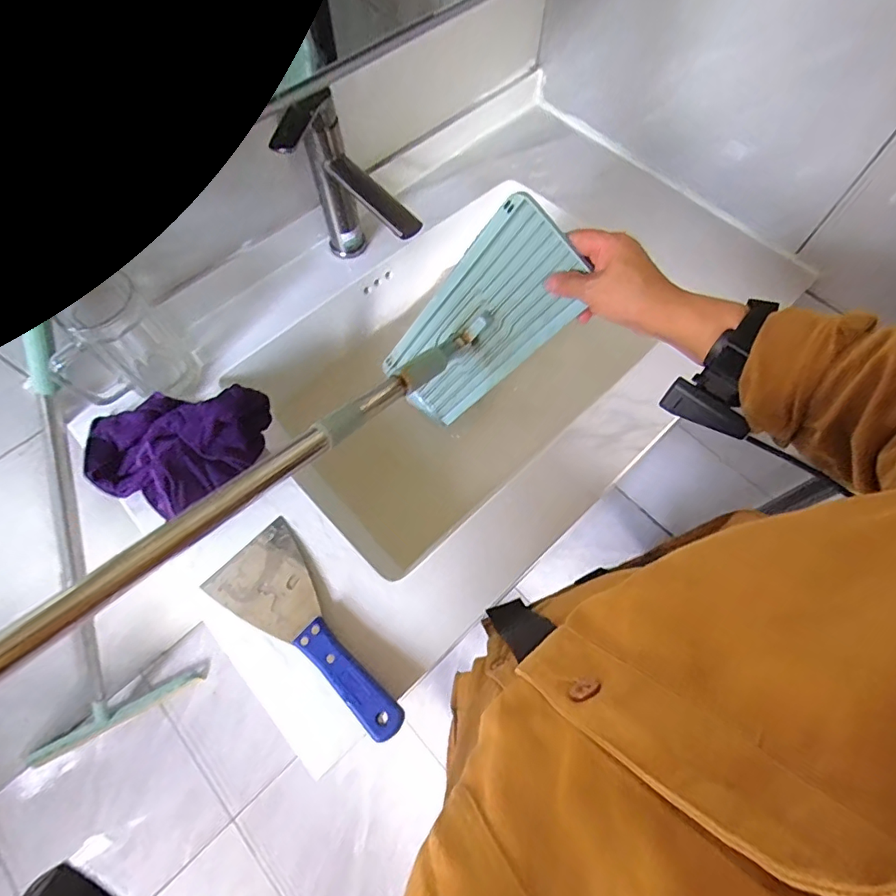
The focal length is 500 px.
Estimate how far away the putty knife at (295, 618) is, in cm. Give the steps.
Opposite edges: (238, 551), (397, 732)
Real size across the view ≈ 22.3 cm
Size in pixels = √((397 - 238)² + (732 - 551)²) = 241 px
Distance = focal length · real size / size in pixels = 500 · 22.3 / 241 = 46.3 cm
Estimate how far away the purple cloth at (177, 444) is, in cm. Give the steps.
Opposite edges: (83, 475), (269, 399)
Real size across the view ≈ 20.7 cm
Size in pixels = √((269 - 83)² + (475 - 399)²) = 201 px
Distance = focal length · real size / size in pixels = 500 · 20.7 / 201 = 51.5 cm
